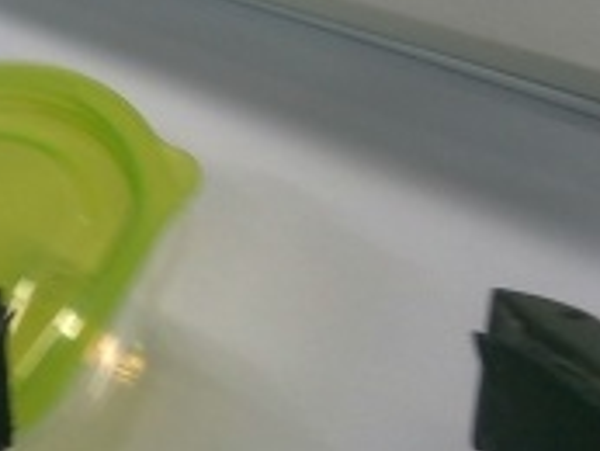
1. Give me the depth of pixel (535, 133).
Its depth is about 22.6 cm.
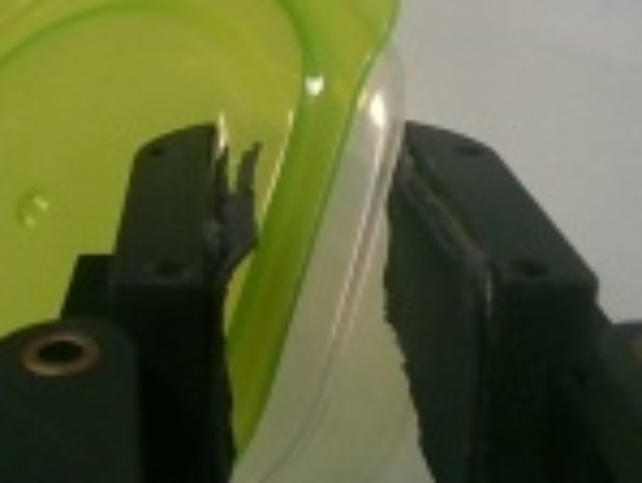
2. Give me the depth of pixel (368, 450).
Its depth is about 16.2 cm.
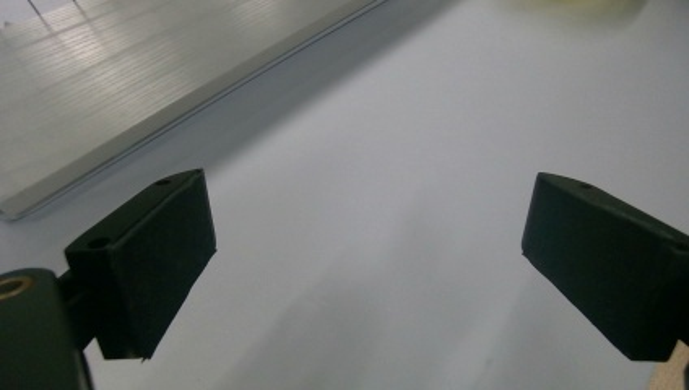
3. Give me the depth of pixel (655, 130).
Its depth is about 20.2 cm.
